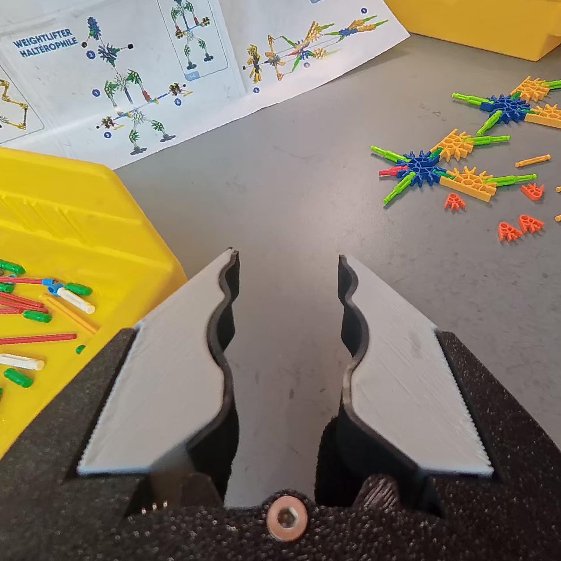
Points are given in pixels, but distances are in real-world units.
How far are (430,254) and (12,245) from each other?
0.28 metres

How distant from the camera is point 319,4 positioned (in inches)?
15.59

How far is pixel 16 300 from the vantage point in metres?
0.25

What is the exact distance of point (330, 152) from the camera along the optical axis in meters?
0.31

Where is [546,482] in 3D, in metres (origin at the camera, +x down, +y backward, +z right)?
(0.035, -0.058, 0.046)

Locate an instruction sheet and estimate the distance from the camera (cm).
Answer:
[127, 8], 31.6 cm

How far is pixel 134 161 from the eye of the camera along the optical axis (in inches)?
13.75

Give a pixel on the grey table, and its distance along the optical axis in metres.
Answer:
[282, 192], 0.288 metres

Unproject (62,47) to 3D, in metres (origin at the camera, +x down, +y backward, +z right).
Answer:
(-0.193, -0.312, -0.180)

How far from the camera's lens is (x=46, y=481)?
61mm

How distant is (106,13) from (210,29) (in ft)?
0.30

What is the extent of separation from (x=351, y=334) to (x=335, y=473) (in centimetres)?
8.9

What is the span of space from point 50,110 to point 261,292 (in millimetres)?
278

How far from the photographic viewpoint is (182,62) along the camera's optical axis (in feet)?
1.18

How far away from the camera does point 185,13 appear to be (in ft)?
1.12

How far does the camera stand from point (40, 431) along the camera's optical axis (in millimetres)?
69
